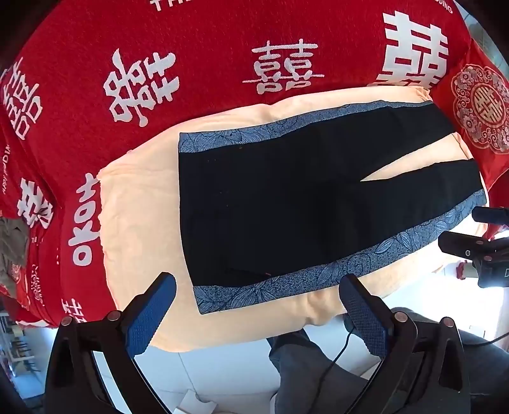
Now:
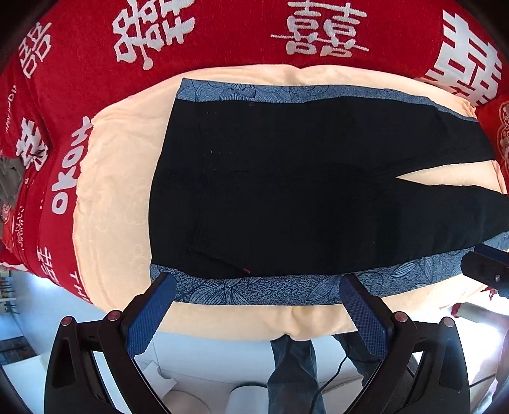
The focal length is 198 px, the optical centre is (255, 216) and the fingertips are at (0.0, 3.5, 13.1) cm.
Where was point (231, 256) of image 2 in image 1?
[254, 266]
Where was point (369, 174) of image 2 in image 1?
[341, 183]
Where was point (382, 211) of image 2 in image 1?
[356, 208]
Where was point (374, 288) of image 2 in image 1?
[365, 265]
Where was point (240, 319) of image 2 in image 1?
[269, 314]
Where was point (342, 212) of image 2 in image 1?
[325, 216]
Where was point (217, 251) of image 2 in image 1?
[243, 264]
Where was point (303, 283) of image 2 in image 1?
[310, 273]
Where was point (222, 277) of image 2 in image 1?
[252, 283]
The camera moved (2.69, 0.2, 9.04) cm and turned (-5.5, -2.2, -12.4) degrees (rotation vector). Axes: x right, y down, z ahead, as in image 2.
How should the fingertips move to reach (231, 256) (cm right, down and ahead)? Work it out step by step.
Same point in image 1: (254, 266)
Lens distortion: small
Corrected for the turn = (254, 266) rotated by (5.5, 2.2, 12.4) degrees = (253, 246)
Parallax in x = 253 − 231 = 22 px
Pixels from centre = 253 − 255 = -2 px
Depth = (focal length × move right − pixels from centre × move ahead) / parallax = (198 × 2.69 − (-2) × 9.04) / 22 = (532.62 − (-18.08)) / 22 = 550.7 / 22 = 25.0 cm
Right of the camera = (x − centre x) × depth / focal length = (231 − 255) × 25.0 / 198 = -3.0 cm
Down from the camera = (y − centre y) × depth / focal length = (256 − 216) × 25.0 / 198 = 5.1 cm
Offset = (right, down, depth) − fingertips = (-3.0, 5.1, 25.0) − (0.0, 3.5, 13.1) = (-3.0, 1.6, 11.9) cm
Between the fingers? no
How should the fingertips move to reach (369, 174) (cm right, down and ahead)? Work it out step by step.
Same point in image 1: (341, 183)
Lens distortion: too large to triangulate
Depth ≈ 26.0 cm
Right of the camera ≈ 17.2 cm
Down from the camera ≈ -6.5 cm
Offset = (right, down, depth) − fingertips = (17.2, -6.5, 26.0) − (0.0, 3.5, 13.1) = (17.2, -10.0, 12.9) cm
Between the fingers? no
